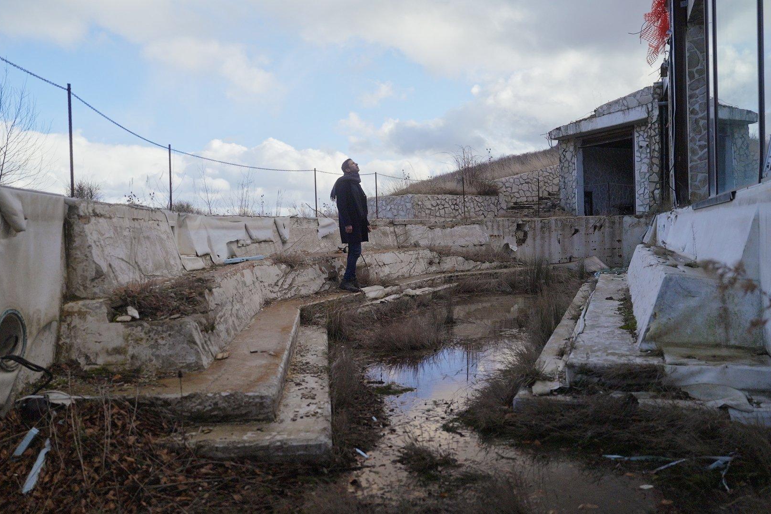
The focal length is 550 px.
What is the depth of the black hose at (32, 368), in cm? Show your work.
Opposite edges: (7, 354), (38, 391)
Actual size: about 25.2 cm
Size in the image = sqrt((38 - 7)^2 + (391 - 354)^2) = 48 px
Distance = focal length * actual size / size in the image = 550 * 25.2 / 48 = 288.8 cm
